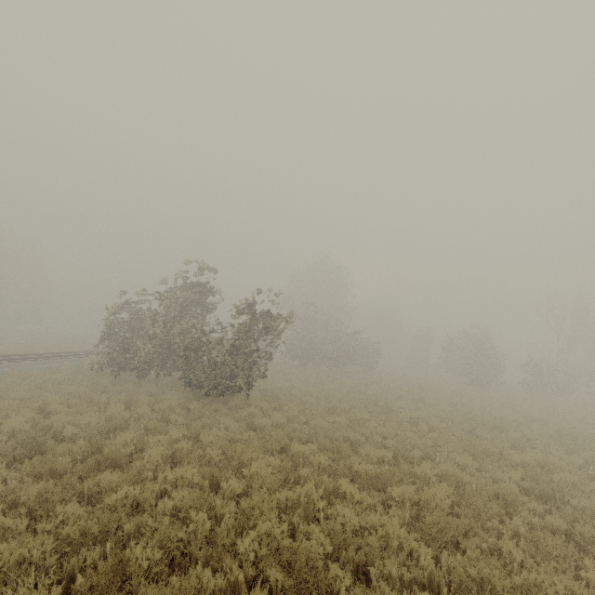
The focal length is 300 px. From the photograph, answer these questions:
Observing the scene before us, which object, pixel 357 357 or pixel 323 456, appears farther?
pixel 357 357

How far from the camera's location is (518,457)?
9477 millimetres

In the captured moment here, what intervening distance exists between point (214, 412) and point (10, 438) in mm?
6499

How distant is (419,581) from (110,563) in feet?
14.1

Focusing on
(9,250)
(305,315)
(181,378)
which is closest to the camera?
(181,378)

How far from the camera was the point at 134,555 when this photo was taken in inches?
160

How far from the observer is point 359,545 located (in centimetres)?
505

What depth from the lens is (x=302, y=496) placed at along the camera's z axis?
574 centimetres

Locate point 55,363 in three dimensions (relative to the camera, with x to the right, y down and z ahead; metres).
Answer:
(-15.79, 4.33, 19.39)

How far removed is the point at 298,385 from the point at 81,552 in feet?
51.9

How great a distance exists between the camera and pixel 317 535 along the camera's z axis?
16.0ft

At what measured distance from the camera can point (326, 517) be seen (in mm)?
5801

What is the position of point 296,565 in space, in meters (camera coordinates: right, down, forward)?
(-0.02, 3.54, 3.93)

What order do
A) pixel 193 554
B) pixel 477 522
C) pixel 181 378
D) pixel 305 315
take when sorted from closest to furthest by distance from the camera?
1. pixel 193 554
2. pixel 477 522
3. pixel 181 378
4. pixel 305 315

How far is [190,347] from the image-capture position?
44.4ft

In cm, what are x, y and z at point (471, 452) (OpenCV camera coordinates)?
(593, 527, 1012)

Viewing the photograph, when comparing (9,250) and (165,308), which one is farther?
(9,250)

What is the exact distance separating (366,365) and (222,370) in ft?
83.6

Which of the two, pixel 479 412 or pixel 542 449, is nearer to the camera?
pixel 542 449

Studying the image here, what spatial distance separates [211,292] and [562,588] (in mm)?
15227

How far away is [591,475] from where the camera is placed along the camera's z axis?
31.0ft

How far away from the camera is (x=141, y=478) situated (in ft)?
20.0
